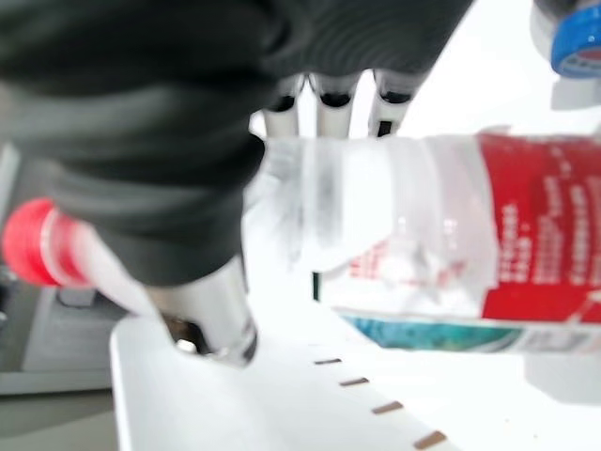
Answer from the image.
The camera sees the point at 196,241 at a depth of 0.078 meters.
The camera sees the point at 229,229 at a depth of 0.081 meters.
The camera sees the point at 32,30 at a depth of 0.044 meters.
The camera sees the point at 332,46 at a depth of 0.080 meters.
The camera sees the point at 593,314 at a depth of 0.090 meters.
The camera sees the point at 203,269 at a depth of 0.087 meters.
